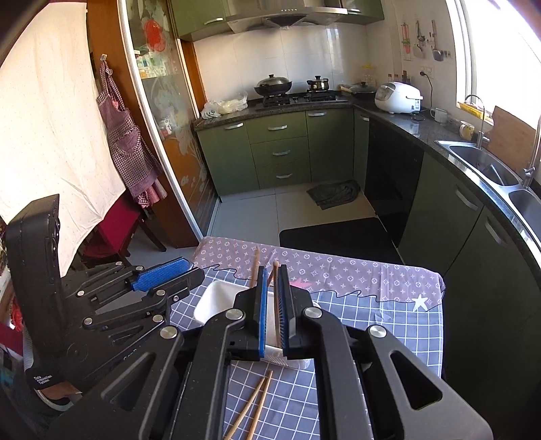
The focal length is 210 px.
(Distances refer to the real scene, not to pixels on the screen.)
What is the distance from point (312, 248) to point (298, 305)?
1348 millimetres

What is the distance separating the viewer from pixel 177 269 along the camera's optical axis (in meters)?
0.181

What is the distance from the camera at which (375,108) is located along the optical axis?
117.5cm

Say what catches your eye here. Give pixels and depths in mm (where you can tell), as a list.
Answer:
- chopstick (276, 294)
- basket (213, 301): 256 mm

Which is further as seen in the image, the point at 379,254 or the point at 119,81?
the point at 379,254

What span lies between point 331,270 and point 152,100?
127.1 centimetres

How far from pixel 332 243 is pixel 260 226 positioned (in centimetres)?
58.8

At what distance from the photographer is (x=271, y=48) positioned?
1452mm

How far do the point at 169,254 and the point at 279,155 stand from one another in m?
1.230

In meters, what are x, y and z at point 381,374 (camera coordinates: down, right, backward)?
(0.049, 0.036, -0.047)

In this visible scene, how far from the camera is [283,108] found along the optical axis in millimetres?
1408

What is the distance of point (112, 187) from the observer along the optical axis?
0.940 m

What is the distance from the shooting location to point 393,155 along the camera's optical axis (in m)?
1.006

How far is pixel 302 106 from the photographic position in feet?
4.564

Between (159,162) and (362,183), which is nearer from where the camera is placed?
(159,162)

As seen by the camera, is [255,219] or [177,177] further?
[255,219]

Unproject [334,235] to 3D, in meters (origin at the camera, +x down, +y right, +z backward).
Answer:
(0.084, 0.471, -1.446)

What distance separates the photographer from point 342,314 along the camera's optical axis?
0.342 meters
